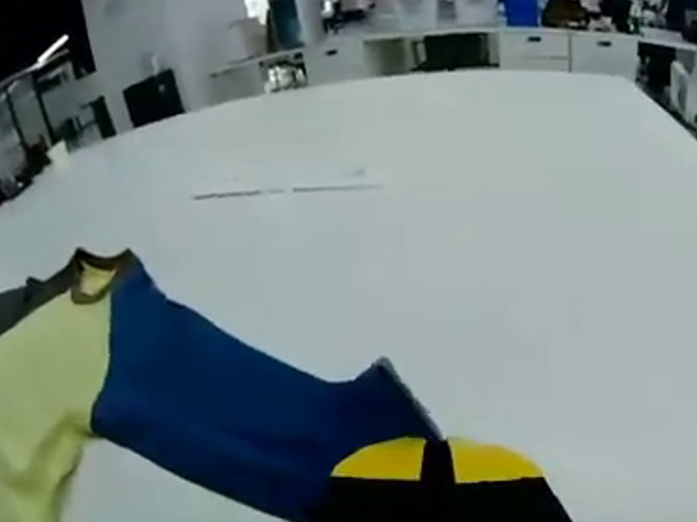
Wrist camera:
Question: does point (265,268) sit closer to the lens than point (141,73) does
Answer yes or no.
Answer: yes

Question: Tell me how far into the scene point (456,427) sits, measured from the camera.
Answer: about 19.6 cm

Question: Measure the straight-line distance from point (621,494) to point (660,124).
Answer: about 58.6 cm

Question: Which is closer: point (626,126), point (621,494)?
Answer: point (621,494)

Question: i need the depth for point (283,225)
Answer: about 41.8 cm

